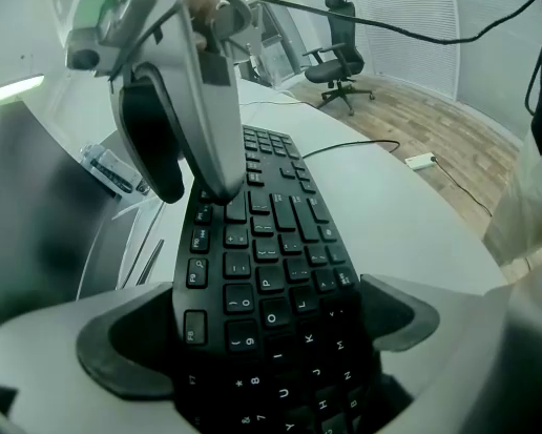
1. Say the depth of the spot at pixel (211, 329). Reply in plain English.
Around 7.4 cm.
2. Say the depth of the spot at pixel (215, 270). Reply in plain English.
Around 9.5 cm.
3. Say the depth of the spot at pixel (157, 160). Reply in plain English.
Around 10.1 cm.
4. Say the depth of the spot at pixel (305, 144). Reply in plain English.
Around 23.5 cm.
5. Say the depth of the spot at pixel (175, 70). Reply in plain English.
Around 4.4 cm.
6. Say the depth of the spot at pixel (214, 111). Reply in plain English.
Around 6.4 cm.
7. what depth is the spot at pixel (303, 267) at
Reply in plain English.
I'd estimate 10.7 cm.
